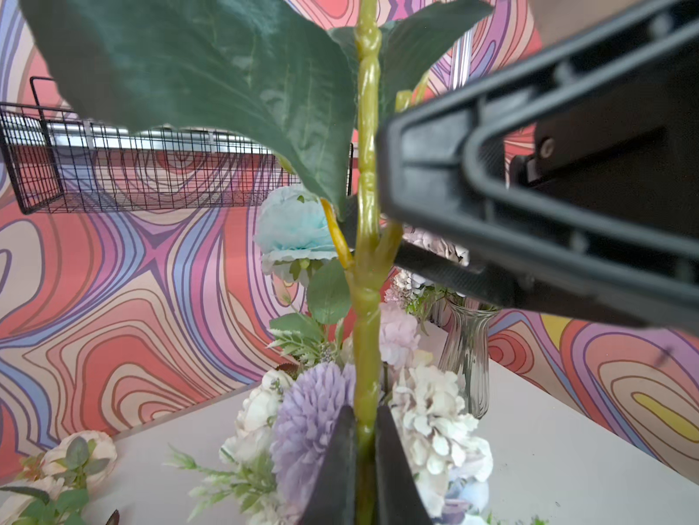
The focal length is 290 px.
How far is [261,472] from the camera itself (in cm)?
16.2

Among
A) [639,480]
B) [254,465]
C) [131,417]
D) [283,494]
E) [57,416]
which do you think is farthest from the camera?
[131,417]

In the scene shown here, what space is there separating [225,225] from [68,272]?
0.232 meters

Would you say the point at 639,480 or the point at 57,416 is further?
the point at 57,416

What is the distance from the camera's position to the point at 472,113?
0.162 feet

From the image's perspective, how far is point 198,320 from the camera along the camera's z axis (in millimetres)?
578

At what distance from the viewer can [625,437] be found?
0.542m

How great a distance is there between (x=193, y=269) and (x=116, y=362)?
18.9cm

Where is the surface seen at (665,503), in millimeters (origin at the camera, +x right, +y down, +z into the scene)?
(449, 319, 398)

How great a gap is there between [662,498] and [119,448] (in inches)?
32.85

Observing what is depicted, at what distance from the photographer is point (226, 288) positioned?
23.35 inches

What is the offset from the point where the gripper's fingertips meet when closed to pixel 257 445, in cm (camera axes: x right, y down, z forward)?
(-5.5, 4.6, 7.4)

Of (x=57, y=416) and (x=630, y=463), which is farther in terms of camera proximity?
(x=57, y=416)

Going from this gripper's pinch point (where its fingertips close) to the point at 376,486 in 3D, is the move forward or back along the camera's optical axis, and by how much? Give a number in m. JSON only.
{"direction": "back", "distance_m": 0.027}

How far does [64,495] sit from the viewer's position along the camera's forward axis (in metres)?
0.363

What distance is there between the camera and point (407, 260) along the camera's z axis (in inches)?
4.33

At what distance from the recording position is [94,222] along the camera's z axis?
1.542 feet

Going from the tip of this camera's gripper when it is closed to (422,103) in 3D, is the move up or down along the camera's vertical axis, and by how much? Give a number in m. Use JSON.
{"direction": "up", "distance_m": 0.075}

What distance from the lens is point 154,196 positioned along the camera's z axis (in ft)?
1.643

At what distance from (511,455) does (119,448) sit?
64.3 centimetres

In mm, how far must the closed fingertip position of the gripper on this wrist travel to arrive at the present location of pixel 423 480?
54

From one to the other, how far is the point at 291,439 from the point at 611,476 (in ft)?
1.865

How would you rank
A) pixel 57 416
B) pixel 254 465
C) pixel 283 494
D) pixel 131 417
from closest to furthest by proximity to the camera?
pixel 283 494, pixel 254 465, pixel 57 416, pixel 131 417

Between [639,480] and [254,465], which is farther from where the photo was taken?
[639,480]

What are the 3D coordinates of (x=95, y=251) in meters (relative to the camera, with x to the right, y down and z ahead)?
(-0.397, -0.017, 0.478)

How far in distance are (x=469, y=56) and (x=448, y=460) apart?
85.6 cm

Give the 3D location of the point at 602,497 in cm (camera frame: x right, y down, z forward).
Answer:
(36.4, 31.6, 40.7)
